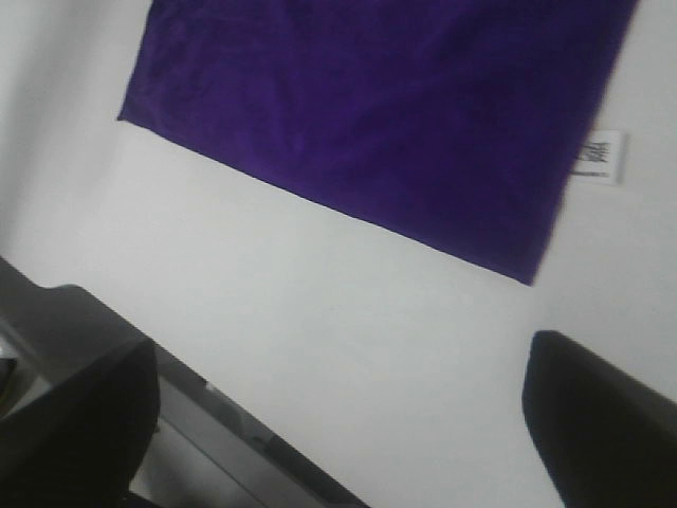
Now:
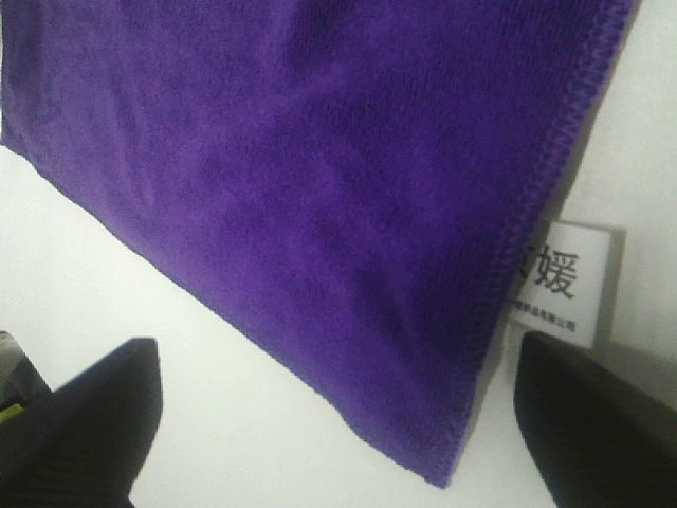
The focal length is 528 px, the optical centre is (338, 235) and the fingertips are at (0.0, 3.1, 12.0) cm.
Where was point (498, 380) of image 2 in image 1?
[565, 214]
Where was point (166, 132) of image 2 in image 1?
[324, 102]
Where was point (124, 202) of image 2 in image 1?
[271, 150]
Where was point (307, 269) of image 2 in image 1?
[438, 175]
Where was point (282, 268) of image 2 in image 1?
[417, 177]
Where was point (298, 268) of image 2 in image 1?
[430, 176]
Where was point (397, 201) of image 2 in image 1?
[507, 130]
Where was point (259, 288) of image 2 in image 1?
[395, 193]
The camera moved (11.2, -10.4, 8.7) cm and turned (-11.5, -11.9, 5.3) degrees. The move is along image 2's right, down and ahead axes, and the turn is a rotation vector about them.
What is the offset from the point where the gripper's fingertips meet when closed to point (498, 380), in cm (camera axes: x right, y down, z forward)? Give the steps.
In image 1: (565, 214)
Lens distortion: small
With the camera's turn undone = (565, 214) rotated by (11.5, 11.9, -5.3) degrees = (713, 65)
Parallax in y = 65 - 380 = -315 px
Pixels from centre = 65 - 235 = -170 px
Depth = (focal length × move down - pixels from centre × move ahead) / parallax = (528 × (-10.4) - (-170) × 8.7) / (-315) = (-5491.2 - (-1479)) / (-315) = -4012.2 / (-315) = 12.7 cm
Right of the camera = (x - centre x) × depth / focal length = (498 - 338) × 12.7 / 528 = 3.8 cm
Down from the camera = (y - centre y) × depth / focal length = (380 - 235) × 12.7 / 528 = 3.5 cm
Offset = (right, down, depth) - fingertips = (3.8, 3.5, 12.7) - (0.0, 3.1, 12.0) = (3.8, 0.4, 0.7) cm
If I closed now, would that point be between the fingertips? maybe
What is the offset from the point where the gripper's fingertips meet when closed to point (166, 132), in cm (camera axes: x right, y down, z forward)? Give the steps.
In image 1: (324, 102)
Lens distortion: small
With the camera's turn undone = (324, 102) rotated by (11.5, 11.9, -5.3) degrees = (419, -25)
Parallax in x = 419 - 166 = 253 px
Pixels from centre = 419 - 338 = 81 px
Depth = (focal length × move right - pixels from centre × move ahead) / parallax = (528 × 11.2 - 81 × 8.7) / 253 = (5913.6 - 704.7) / 253 = 5208.9 / 253 = 20.6 cm
Right of the camera = (x - centre x) × depth / focal length = (166 - 338) × 20.6 / 528 = -6.7 cm
Down from the camera = (y - centre y) × depth / focal length = (132 - 235) × 20.6 / 528 = -4.0 cm
Offset = (right, down, depth) - fingertips = (-6.7, -4.0, 20.6) - (0.0, 3.1, 12.0) = (-6.7, -7.1, 8.6) cm
If I closed now, would that point be between the fingertips? no
